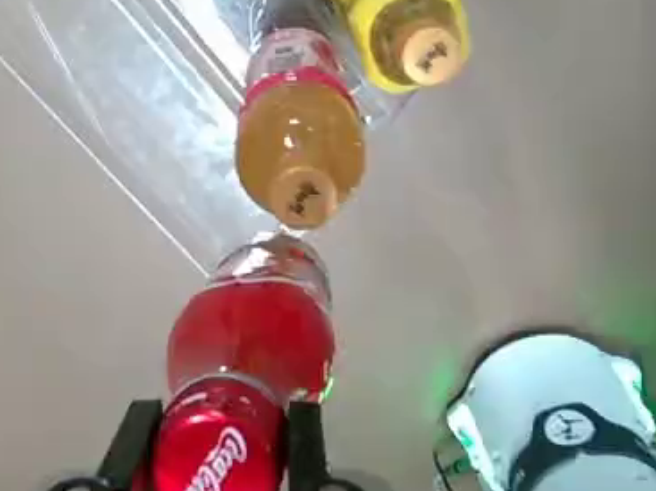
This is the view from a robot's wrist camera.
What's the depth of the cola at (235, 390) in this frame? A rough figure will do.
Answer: 14 centimeters.
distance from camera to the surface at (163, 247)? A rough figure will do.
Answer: 63 centimeters.
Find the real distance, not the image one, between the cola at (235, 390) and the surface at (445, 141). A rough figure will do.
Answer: 48 centimeters.
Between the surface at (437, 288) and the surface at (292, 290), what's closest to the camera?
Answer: The surface at (292, 290).
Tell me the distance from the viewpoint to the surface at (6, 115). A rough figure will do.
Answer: 56 centimeters.
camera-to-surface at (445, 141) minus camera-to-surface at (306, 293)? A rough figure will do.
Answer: 39 centimeters.
